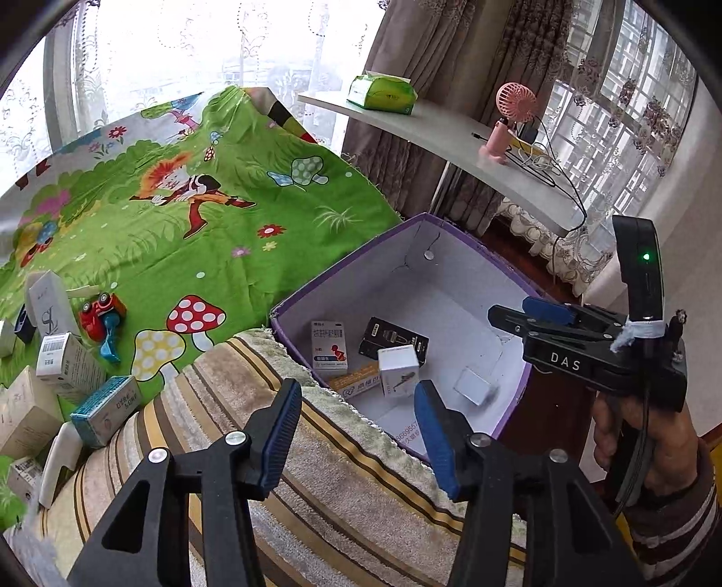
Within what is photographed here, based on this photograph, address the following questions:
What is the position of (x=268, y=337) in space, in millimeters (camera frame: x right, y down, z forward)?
(-77, 22, 237)

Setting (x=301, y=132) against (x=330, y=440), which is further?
(x=301, y=132)

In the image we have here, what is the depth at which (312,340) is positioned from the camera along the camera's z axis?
12.84 inches

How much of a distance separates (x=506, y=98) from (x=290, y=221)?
473 millimetres

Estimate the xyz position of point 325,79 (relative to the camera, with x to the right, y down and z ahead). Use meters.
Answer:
(-0.091, -0.691, 0.608)

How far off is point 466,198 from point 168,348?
1.51 meters

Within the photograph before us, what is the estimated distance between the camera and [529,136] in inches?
24.86

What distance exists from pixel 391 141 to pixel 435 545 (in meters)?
1.17

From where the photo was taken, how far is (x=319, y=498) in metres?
0.11

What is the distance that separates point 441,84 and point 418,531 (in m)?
1.27

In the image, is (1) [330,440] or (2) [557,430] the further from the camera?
(2) [557,430]

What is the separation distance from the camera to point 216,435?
125 millimetres

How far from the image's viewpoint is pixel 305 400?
164 mm

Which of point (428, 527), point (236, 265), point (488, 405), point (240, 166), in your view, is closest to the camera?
point (428, 527)

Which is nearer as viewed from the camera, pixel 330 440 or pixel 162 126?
pixel 330 440

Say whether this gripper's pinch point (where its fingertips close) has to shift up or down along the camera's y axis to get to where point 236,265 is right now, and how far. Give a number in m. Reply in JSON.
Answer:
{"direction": "up", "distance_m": 0.087}

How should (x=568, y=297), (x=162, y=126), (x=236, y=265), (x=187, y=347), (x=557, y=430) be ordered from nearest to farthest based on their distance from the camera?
(x=187, y=347) → (x=236, y=265) → (x=162, y=126) → (x=557, y=430) → (x=568, y=297)

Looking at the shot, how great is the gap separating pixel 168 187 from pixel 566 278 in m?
1.80

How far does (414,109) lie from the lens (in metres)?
0.62

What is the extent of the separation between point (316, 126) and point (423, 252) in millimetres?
733

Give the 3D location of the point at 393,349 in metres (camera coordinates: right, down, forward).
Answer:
(0.042, 0.041, 0.312)

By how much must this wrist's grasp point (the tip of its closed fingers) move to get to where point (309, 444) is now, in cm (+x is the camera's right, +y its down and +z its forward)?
(-2.4, 3.4, 0.2)

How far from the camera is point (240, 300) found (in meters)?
0.26

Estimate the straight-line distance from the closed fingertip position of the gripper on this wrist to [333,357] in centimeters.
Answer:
18.9

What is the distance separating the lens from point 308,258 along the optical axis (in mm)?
310

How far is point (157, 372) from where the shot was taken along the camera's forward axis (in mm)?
202

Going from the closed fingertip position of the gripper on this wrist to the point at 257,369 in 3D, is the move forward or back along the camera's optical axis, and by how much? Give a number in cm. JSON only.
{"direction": "forward", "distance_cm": 4.6}
